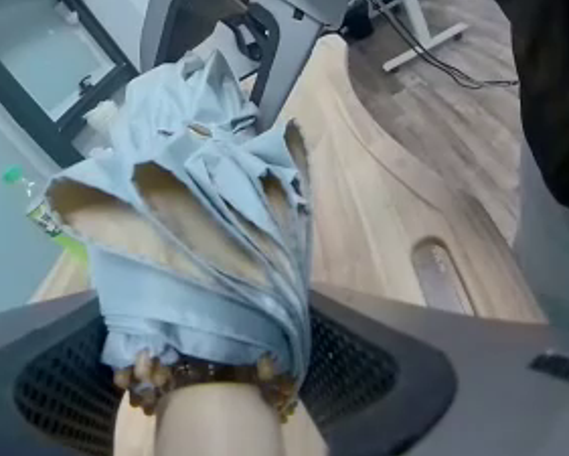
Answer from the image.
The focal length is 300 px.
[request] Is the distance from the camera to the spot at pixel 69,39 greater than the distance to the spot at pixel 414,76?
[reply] no
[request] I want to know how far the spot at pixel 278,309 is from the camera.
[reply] 106 mm
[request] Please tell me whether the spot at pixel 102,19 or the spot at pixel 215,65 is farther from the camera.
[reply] the spot at pixel 102,19
